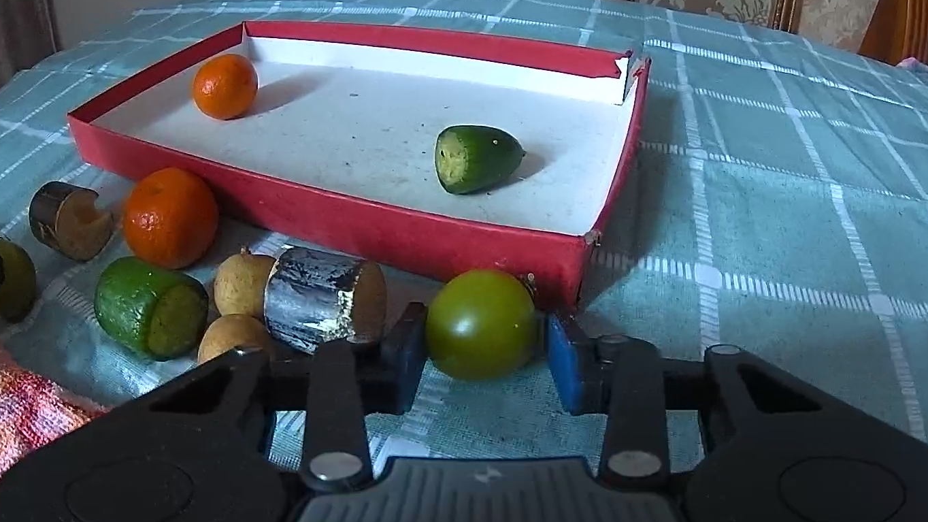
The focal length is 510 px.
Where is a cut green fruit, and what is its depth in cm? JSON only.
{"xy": [474, 156], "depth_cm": 22.2}
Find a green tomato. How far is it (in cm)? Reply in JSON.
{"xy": [482, 319], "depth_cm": 12.2}
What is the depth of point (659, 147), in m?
0.281
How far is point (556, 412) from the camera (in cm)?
14.4
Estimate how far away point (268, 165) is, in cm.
25.2
